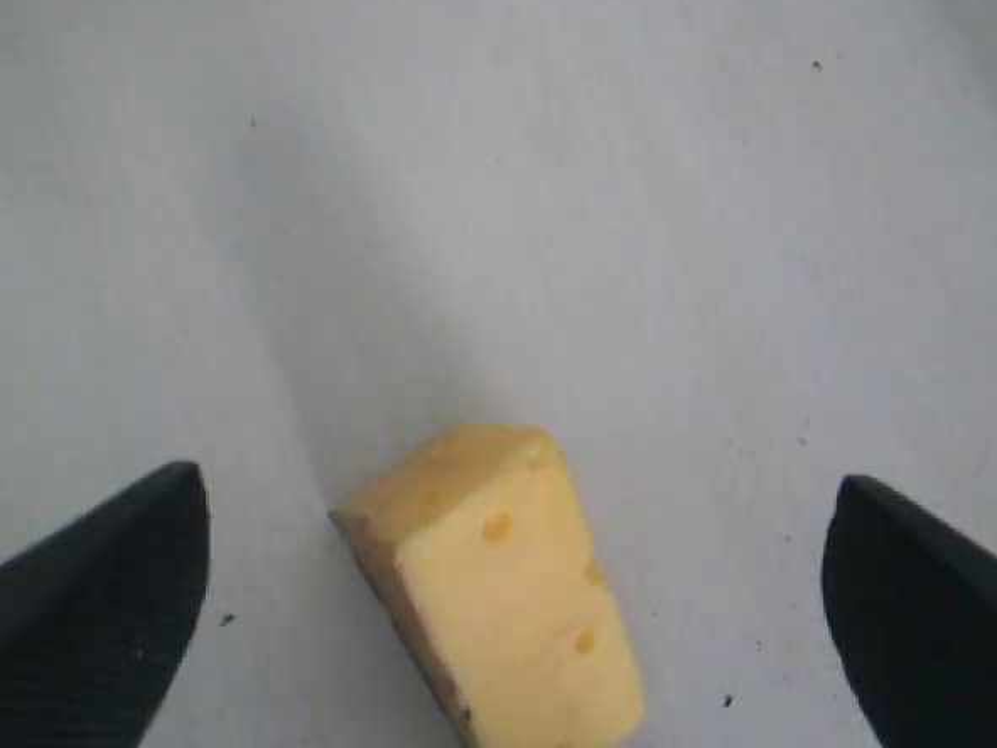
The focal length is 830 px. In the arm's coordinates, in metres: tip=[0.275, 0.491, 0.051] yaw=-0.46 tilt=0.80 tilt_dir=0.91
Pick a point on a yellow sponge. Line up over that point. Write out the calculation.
Yellow sponge: at (501, 608)
Where the gripper would land: (514, 543)
Offset right in the picture ≈ -0.002 m
Offset up in the picture ≈ -0.010 m
Picture right, in the arm's axes = (cos(yaw), sin(yaw)) = (cos(-0.46), sin(-0.46)) = (0.896, -0.444)
Picture up, in the arm's axes = (-sin(yaw), cos(yaw)) = (0.444, 0.896)
Move = offset right * picture right + offset up * picture up = -0.002 * (0.896, -0.444) + (-0.010) * (0.444, 0.896) = (-0.006, -0.008) m
New position = tip + move = (0.275, 0.491) + (-0.006, -0.008) = (0.269, 0.483) m
Length of the move = sqrt((-0.006)^2 + (-0.008)^2) = 0.010 m
Lined up before the move (within 0.02 m)? 0.010 < 0.02, so yes
